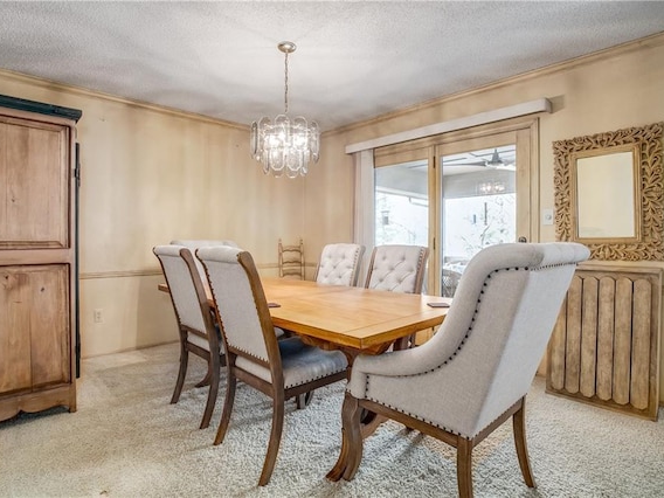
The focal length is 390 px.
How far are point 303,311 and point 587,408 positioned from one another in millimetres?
1944

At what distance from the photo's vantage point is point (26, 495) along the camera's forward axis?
1576 millimetres

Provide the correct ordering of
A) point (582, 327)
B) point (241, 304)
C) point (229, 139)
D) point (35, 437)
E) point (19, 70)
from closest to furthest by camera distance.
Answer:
point (241, 304) < point (35, 437) < point (582, 327) < point (19, 70) < point (229, 139)

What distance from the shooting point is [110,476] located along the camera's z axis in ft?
5.56

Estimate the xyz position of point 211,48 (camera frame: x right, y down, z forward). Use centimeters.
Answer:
(-82, -135, 266)

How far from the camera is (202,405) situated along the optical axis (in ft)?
8.00

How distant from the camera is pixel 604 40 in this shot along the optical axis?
8.39ft

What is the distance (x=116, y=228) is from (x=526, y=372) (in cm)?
350

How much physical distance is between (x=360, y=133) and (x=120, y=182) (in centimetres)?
247

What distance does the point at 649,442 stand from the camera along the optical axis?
6.60 feet

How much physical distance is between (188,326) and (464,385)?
5.58 ft

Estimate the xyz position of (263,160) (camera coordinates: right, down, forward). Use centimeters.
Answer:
(-48, -62, 279)

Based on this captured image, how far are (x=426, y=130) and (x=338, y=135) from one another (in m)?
1.29

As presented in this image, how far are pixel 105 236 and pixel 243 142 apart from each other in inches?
69.7

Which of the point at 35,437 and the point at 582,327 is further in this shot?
the point at 582,327

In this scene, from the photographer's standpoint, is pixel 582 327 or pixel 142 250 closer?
pixel 582 327

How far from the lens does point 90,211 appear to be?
11.3 ft

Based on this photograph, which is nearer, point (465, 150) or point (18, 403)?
point (18, 403)

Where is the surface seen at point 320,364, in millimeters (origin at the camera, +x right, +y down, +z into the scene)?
(-52, 534, 1829)

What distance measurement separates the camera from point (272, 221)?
4.76m

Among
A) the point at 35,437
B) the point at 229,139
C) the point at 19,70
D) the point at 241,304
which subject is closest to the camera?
the point at 241,304

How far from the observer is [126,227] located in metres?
3.66

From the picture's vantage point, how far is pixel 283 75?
3114mm
